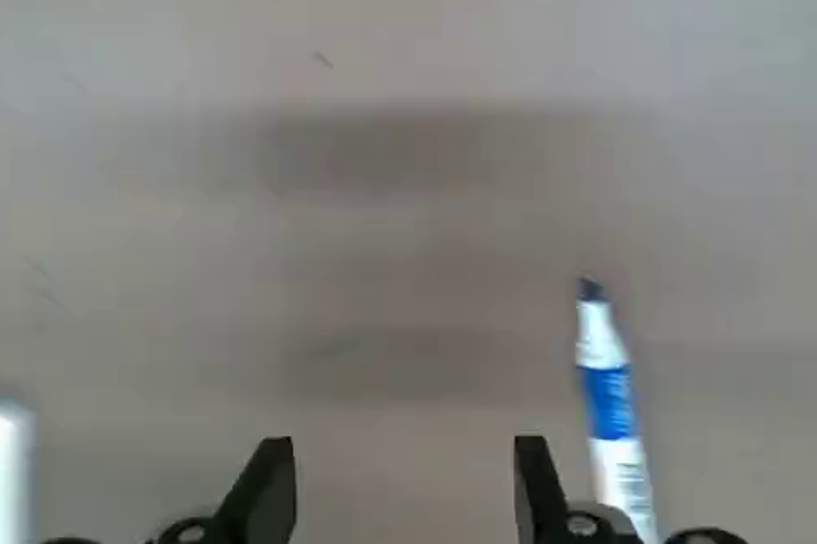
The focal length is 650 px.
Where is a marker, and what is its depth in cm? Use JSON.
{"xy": [610, 405], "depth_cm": 24.3}
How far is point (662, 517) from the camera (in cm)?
25.2
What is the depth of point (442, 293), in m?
0.250
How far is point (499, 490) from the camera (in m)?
0.262
